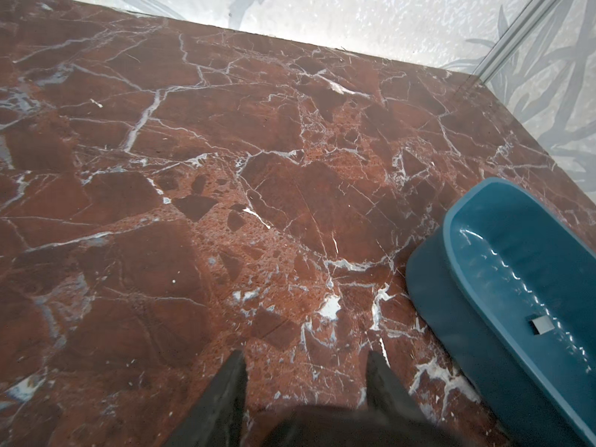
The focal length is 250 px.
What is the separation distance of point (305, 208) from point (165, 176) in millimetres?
120

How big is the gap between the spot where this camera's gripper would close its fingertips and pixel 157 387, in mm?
100

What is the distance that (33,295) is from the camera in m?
0.148

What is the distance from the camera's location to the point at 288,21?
39.4 centimetres

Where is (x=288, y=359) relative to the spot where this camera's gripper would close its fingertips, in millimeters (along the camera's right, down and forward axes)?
(-8, 34, 73)

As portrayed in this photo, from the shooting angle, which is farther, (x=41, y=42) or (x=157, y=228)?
(x=41, y=42)

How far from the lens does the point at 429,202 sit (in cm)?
29.1

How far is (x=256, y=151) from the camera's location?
252mm

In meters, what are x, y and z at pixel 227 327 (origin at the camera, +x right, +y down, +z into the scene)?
(-0.045, 0.063, 0.166)

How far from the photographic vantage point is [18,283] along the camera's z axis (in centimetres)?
14.9

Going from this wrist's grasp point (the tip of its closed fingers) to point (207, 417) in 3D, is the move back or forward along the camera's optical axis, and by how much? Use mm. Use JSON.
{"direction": "back", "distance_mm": 29}

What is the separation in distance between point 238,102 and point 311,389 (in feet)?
0.869

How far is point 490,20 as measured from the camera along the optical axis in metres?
0.512

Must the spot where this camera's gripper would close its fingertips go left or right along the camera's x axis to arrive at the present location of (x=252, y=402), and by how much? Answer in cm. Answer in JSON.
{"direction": "left", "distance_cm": 2.9}

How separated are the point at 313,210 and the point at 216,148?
0.348 feet

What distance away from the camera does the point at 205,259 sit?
0.184 metres

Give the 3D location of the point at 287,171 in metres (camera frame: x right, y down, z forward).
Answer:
(-0.010, -0.048, 0.251)

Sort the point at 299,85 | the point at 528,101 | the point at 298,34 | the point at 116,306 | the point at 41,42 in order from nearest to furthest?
the point at 116,306 → the point at 41,42 → the point at 299,85 → the point at 298,34 → the point at 528,101

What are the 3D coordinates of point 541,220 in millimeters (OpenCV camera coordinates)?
(235, -3, 233)

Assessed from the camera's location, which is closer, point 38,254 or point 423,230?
point 38,254

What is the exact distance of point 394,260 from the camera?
23.4 cm

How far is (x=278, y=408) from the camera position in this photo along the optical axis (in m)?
0.152

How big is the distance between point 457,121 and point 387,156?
0.698 ft

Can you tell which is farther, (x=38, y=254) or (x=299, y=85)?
(x=299, y=85)

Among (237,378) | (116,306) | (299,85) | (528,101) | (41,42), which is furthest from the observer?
(528,101)

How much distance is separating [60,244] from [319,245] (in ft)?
0.583

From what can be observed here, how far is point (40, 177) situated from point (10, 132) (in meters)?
0.046
